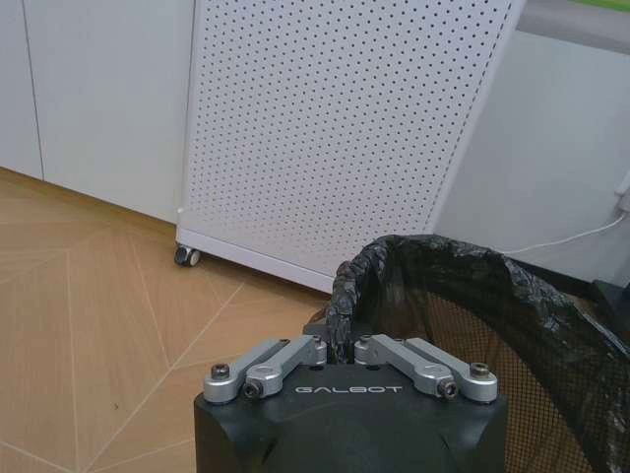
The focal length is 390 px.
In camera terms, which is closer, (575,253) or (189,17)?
(189,17)

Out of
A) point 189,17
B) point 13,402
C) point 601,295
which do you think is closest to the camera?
point 13,402

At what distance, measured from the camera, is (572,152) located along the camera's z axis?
43.86 inches

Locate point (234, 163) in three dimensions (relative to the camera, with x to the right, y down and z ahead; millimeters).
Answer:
(-171, -163, 803)

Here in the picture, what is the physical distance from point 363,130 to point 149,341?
1.825 ft

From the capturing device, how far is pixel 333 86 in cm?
69.5

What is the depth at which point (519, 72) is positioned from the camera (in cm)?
107.0

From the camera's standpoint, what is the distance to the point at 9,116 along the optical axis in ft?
3.098

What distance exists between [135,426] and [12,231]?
25.56 inches

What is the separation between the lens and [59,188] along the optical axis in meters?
1.147

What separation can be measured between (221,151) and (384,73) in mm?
355

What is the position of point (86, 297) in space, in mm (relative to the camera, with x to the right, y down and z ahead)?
(-467, 112, 776)

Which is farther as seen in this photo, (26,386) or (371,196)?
(371,196)

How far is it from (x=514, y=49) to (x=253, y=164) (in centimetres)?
80.0

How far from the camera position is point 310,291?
3.180 feet

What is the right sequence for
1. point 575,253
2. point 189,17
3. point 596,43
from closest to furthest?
point 189,17, point 596,43, point 575,253

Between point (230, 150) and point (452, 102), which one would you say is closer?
point (452, 102)

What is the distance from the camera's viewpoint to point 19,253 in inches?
33.41

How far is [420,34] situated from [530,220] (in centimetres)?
82.3

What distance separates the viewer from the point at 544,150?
3.711ft

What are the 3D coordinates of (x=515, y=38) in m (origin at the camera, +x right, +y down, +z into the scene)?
(0.533, -0.546, 1.032)

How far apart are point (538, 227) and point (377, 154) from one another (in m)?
0.781

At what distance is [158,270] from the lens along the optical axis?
2.973 ft
